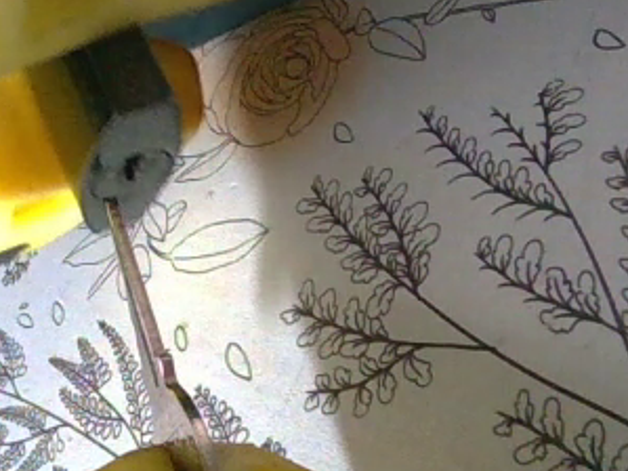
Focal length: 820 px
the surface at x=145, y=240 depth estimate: 14.3 centimetres
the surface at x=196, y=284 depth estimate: 13.2 centimetres
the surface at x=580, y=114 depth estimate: 10.3 centimetres
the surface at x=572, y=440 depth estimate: 9.1 centimetres
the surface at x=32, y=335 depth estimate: 15.4 centimetres
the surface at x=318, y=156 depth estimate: 12.6 centimetres
